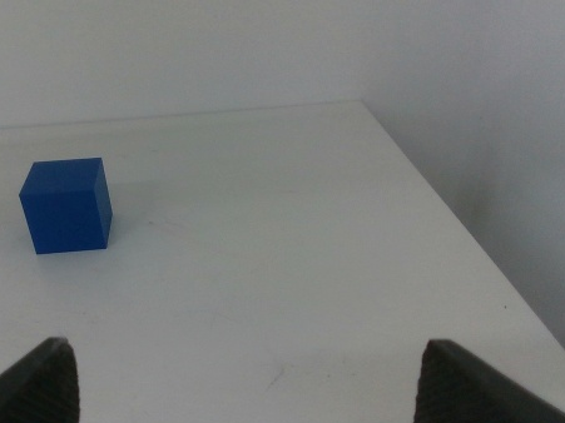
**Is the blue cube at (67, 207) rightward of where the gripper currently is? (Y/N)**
N

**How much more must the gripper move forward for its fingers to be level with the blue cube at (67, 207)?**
around 271 millimeters

